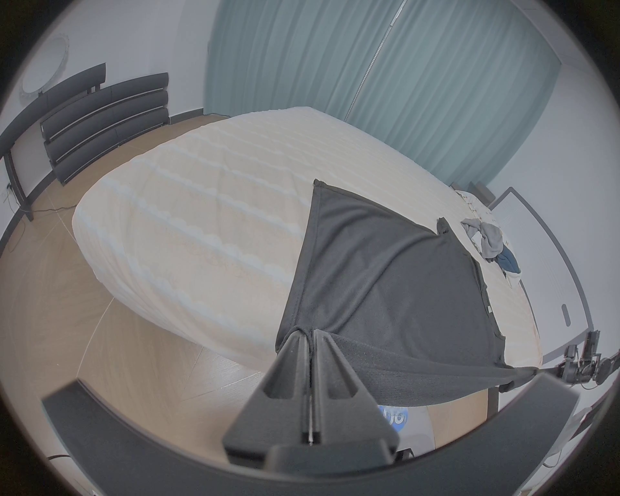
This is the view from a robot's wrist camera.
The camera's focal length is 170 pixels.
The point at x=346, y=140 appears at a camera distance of 694 mm.
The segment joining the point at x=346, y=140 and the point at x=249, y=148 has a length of 536 mm.
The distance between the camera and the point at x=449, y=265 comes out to 348 mm.
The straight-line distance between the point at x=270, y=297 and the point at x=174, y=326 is 143 mm.
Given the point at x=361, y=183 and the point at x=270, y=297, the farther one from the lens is the point at x=361, y=183.
